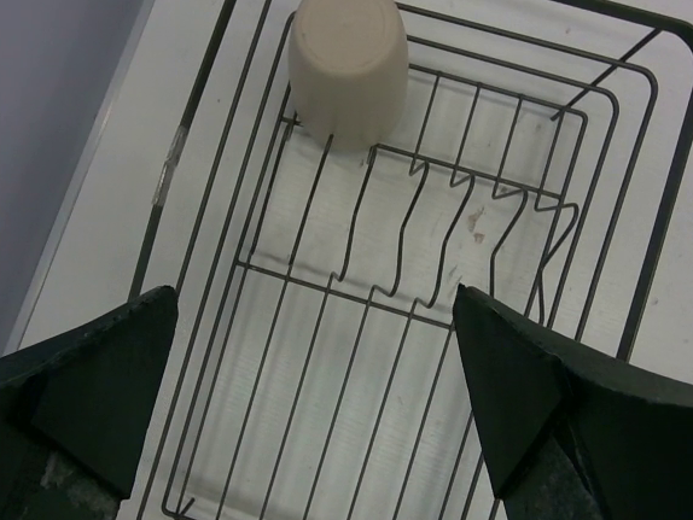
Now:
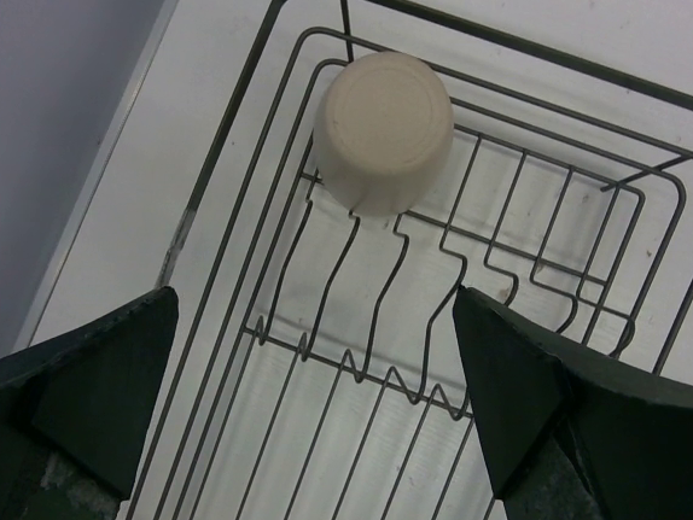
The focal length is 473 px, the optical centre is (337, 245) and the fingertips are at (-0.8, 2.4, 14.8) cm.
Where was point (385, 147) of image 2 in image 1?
[348, 52]
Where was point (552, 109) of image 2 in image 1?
[497, 33]
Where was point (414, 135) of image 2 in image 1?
[371, 40]
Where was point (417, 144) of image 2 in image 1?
[374, 47]
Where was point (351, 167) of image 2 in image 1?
[320, 72]
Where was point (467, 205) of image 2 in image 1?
[432, 139]
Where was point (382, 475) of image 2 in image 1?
[371, 396]
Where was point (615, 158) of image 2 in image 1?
[555, 78]
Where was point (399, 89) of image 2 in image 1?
[356, 3]
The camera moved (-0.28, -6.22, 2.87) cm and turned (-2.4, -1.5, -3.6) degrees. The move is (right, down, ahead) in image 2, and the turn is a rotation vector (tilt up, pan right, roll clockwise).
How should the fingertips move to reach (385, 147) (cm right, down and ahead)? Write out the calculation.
Same point in image 1: (348, 52)
Lens distortion: small
Without the rotation = (348, 52) rotated by (2.4, 1.5, 3.6) degrees = (374, 30)
Disparity in y = 30 - 147 = -117 px
Pixels from centre = 30 - 245 = -215 px
Depth = (focal length · move down - pixels from centre · move ahead) / disparity = (473 · (-6.22) - (-215) · 2.87) / (-117) = (-2942.06 - (-617.05)) / (-117) = -2325.01 / (-117) = 19.9 cm
Right of the camera = (x - centre x) · depth / focal length = (385 - 337) · 19.9 / 473 = 2.0 cm
Down from the camera = (y - centre y) · depth / focal length = (147 - 245) · 19.9 / 473 = -4.1 cm
From the fingertips = (right, down, depth) - fingertips = (2.0, -4.1, 19.9) - (-0.8, 2.4, 14.8) = (2.8, -6.5, 5.1) cm
Between the fingers? no
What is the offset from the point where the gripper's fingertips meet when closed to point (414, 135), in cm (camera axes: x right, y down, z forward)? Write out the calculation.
Same point in image 1: (371, 40)
Lens distortion: small
Without the rotation = (371, 40) rotated by (2.4, 1.5, 3.6) degrees = (398, 18)
Disparity in y = 18 - 135 = -117 px
Pixels from centre = 18 - 245 = -227 px
Depth = (focal length · move down - pixels from centre · move ahead) / disparity = (473 · (-6.22) - (-227) · 2.87) / (-117) = (-2942.06 - (-651.49)) / (-117) = -2290.57 / (-117) = 19.6 cm
Right of the camera = (x - centre x) · depth / focal length = (414 - 337) · 19.6 / 473 = 3.2 cm
Down from the camera = (y - centre y) · depth / focal length = (135 - 245) · 19.6 / 473 = -4.6 cm
From the fingertips = (right, down, depth) - fingertips = (3.2, -4.6, 19.6) - (-0.8, 2.4, 14.8) = (4.0, -7.0, 4.8) cm
Between the fingers? no
